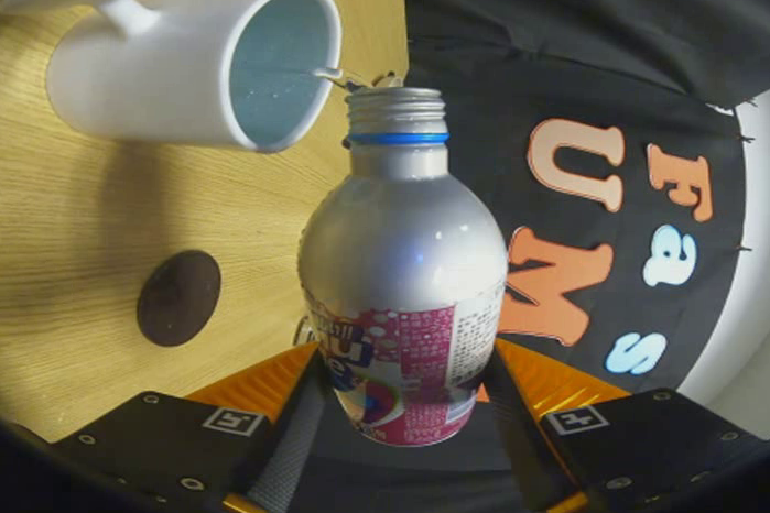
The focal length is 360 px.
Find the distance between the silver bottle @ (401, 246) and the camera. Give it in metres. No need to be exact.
0.09 metres
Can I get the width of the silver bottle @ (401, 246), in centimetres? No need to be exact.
6 centimetres
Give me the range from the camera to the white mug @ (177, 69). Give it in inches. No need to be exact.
3 inches
